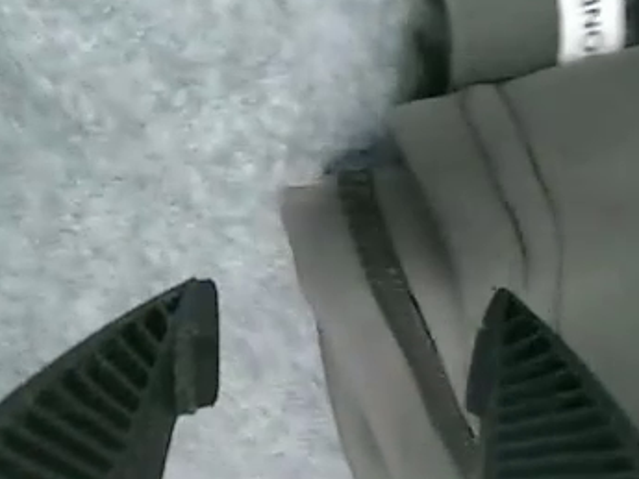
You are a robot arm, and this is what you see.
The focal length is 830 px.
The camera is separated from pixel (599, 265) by 151 mm.
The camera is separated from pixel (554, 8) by 142 mm.
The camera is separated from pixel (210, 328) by 126 mm.
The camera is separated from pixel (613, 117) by 144 mm.
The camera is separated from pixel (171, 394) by 117 mm.
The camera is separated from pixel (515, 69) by 146 mm.
